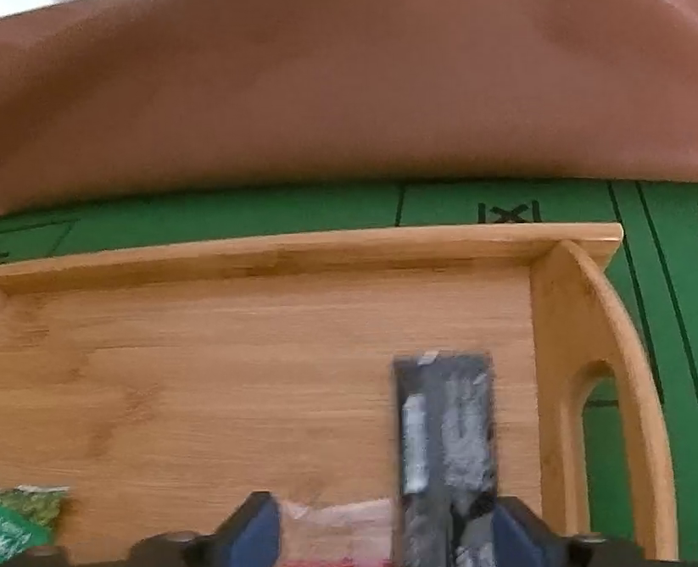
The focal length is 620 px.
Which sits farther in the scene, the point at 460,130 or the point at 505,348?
the point at 460,130

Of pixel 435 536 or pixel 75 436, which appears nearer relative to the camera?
pixel 435 536

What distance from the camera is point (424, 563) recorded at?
0.17 meters

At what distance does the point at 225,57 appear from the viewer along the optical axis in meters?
0.41

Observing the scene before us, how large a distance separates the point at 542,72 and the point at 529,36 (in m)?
0.04

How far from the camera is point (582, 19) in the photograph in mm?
356

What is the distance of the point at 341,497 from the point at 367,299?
97 millimetres

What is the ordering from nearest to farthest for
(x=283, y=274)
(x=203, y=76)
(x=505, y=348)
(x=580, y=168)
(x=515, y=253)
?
(x=505, y=348) < (x=515, y=253) < (x=283, y=274) < (x=580, y=168) < (x=203, y=76)

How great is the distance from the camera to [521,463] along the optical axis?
208 mm

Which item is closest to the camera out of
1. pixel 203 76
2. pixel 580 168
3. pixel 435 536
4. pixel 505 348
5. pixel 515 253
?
pixel 435 536

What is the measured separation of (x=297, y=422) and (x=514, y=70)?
0.24 m

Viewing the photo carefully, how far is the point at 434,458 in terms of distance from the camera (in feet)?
0.66

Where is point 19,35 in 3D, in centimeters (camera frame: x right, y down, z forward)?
(-31.4, -24.3, 51.4)

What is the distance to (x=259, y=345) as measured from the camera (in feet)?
0.90

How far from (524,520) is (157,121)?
37.1 centimetres

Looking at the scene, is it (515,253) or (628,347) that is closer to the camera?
(628,347)

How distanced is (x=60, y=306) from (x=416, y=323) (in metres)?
0.20

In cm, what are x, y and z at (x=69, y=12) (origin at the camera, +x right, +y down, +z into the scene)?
(-28.8, -28.5, 56.7)

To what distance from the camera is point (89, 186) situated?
1.354 feet

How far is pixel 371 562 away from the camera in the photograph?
18.4 centimetres

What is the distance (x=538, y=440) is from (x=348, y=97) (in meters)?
0.24

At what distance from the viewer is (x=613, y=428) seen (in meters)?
0.22

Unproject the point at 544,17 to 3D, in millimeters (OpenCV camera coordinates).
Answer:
(122, -175, 371)
